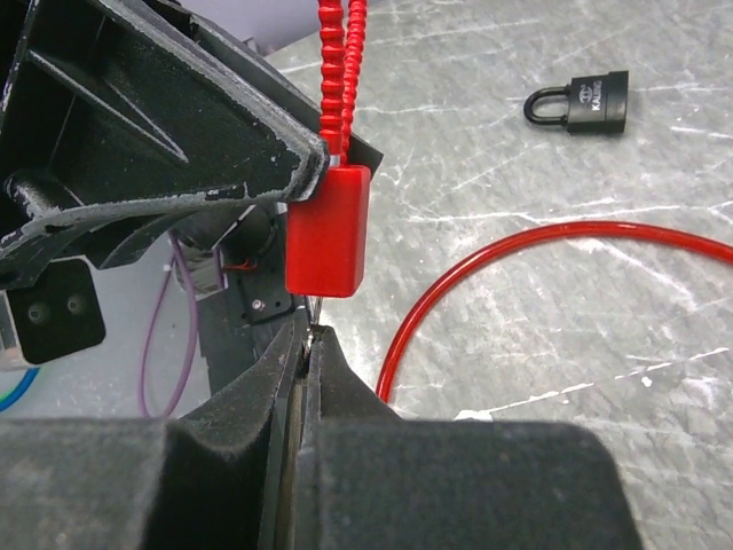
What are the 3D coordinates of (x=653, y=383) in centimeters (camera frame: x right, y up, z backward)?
(22.0, -8.4, -39.9)

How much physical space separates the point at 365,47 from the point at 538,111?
0.749 ft

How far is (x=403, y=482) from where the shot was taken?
0.102 feet

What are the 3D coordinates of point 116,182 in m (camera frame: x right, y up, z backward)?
(-0.069, 0.025, -0.131)

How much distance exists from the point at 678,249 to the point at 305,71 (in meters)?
0.451

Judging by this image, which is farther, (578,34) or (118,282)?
(118,282)

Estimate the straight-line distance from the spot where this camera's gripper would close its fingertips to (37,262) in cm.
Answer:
9.1

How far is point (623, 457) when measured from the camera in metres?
0.387

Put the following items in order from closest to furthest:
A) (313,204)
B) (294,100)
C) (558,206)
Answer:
(313,204), (294,100), (558,206)

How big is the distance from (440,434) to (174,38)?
11.4 cm

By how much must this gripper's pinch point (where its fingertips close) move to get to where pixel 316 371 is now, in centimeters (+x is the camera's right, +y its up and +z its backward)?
(0.7, -0.2, 4.7)

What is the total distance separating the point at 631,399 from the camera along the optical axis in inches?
15.72

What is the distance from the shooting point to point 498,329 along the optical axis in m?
0.446

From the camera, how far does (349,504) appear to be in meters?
0.030

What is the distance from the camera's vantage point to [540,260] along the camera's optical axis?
456 mm

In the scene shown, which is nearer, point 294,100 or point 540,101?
point 294,100

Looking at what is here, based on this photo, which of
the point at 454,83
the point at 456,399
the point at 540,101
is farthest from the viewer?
the point at 454,83

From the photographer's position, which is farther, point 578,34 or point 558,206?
point 578,34

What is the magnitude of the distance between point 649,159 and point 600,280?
12.2cm

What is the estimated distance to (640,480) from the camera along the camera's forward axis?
1.245 feet

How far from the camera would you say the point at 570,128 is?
479 mm

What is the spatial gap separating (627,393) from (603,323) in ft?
0.188

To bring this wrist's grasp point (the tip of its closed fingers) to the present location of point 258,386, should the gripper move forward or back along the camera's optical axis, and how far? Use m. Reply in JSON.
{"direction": "back", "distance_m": 0.056}

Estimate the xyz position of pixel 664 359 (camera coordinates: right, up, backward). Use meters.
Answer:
(0.231, -0.065, -0.403)

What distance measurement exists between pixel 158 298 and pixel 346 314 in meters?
0.230

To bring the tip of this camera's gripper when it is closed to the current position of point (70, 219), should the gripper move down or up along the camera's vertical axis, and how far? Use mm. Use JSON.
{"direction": "up", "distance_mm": 33}

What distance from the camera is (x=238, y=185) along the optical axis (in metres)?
0.114
